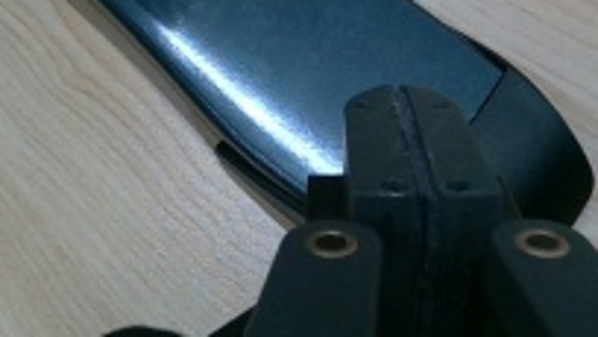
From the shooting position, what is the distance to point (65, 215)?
13.8 cm

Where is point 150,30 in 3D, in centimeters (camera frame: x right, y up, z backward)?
(-3.2, 3.0, -13.6)

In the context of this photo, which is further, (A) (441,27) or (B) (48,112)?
(B) (48,112)

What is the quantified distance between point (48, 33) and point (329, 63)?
0.07 meters

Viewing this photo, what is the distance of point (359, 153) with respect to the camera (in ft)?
0.26

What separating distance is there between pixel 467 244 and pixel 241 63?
71 millimetres

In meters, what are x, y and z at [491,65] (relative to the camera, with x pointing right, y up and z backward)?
(0.036, 0.019, -0.118)

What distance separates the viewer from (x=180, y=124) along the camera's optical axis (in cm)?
14.2

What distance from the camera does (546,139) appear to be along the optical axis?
0.369ft

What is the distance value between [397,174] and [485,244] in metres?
0.01

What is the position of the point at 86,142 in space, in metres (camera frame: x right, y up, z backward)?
(-0.046, 0.006, -0.144)

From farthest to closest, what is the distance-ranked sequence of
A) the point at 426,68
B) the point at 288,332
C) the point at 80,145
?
the point at 80,145
the point at 426,68
the point at 288,332

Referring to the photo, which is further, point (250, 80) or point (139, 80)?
point (139, 80)

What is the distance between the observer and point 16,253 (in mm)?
136

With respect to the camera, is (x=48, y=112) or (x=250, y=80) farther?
(x=48, y=112)

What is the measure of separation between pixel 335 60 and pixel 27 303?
0.08 meters

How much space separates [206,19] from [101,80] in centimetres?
3.2

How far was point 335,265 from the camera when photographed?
66 millimetres

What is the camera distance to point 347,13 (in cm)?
12.9

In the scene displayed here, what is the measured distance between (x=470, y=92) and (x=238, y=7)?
0.05 metres

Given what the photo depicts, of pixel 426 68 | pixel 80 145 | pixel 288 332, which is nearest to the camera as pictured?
pixel 288 332

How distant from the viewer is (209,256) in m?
0.13

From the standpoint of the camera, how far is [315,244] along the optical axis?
70mm
